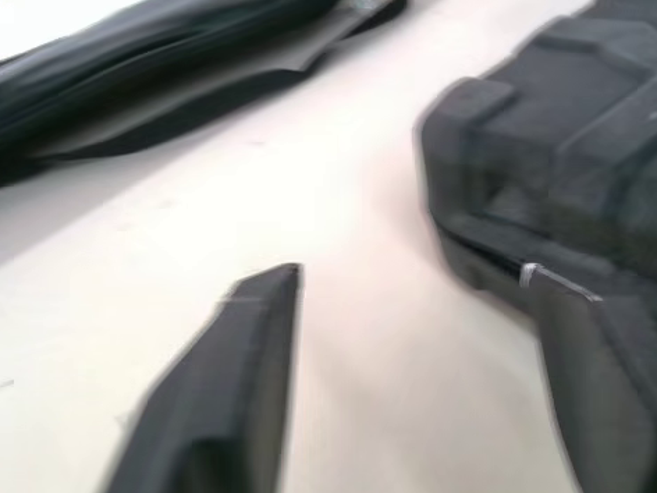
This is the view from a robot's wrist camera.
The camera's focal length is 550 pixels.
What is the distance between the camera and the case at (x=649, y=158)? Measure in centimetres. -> 11.8 centimetres
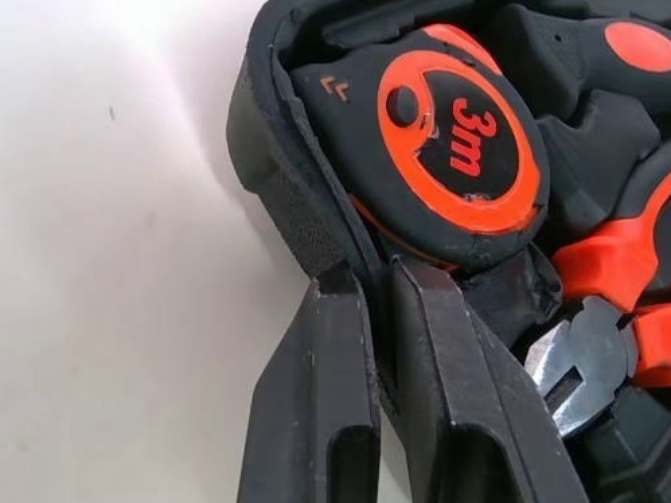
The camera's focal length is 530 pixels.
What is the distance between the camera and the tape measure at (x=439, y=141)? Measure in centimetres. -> 10.9 centimetres
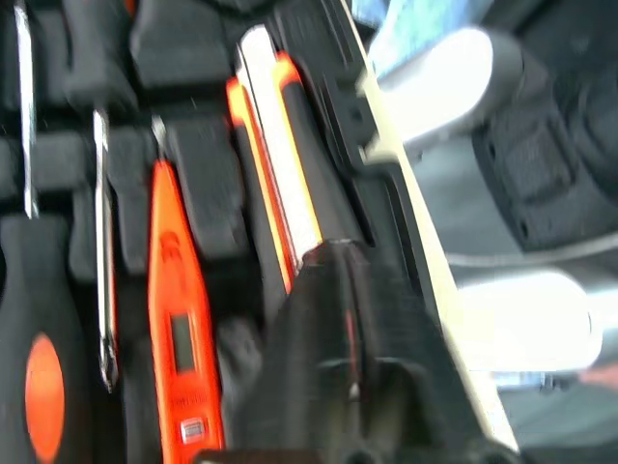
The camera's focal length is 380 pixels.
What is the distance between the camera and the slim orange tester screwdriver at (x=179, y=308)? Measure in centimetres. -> 11.3 centimetres
